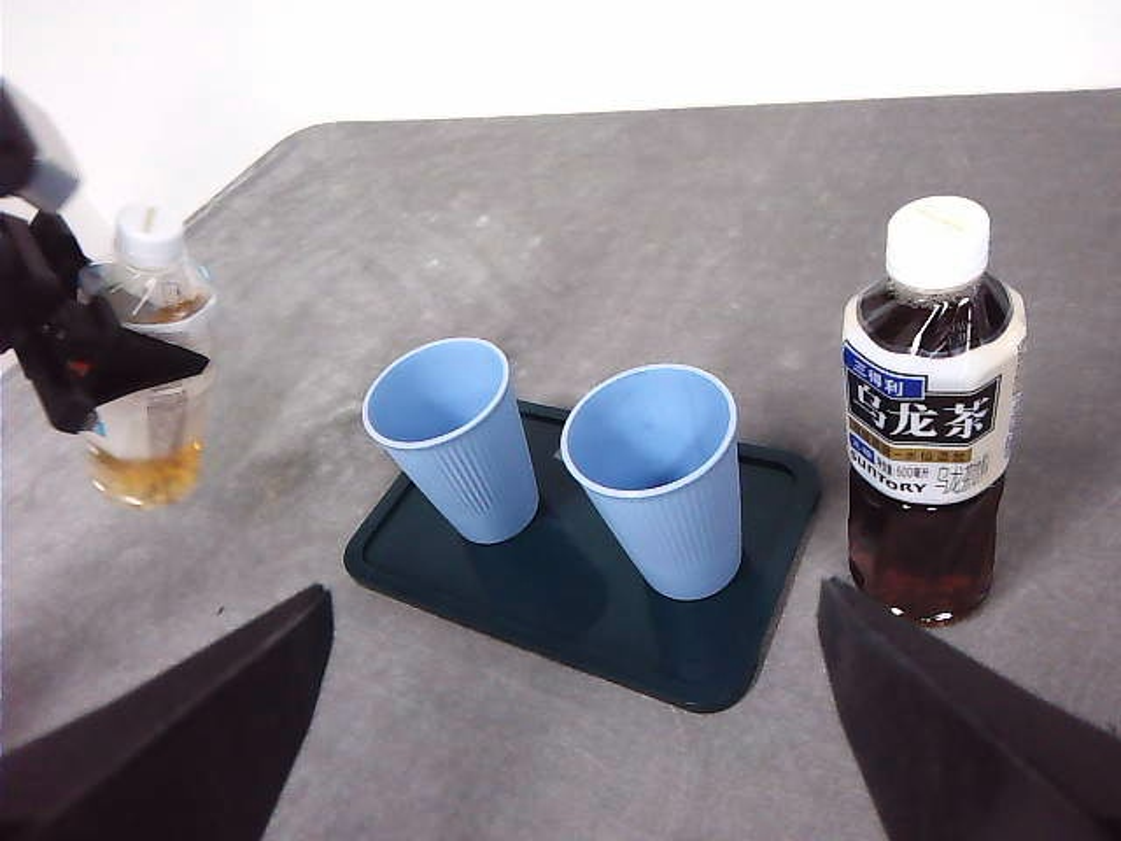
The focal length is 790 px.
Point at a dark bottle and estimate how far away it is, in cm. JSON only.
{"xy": [936, 333], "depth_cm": 26.4}
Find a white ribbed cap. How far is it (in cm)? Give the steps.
Position in the image: (939, 232)
Edge pixels: (937, 197), (937, 291)
Apparent span = 291 − 197 = 94 px
True span ≈ 3.3 cm
Depth = focal length × true span / apparent span = 790 × 3.3 / 94 = 27.7 cm
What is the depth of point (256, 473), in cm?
58.9
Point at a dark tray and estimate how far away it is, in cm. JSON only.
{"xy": [554, 591], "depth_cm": 44.2}
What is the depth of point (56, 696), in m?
0.495
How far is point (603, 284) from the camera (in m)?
0.631
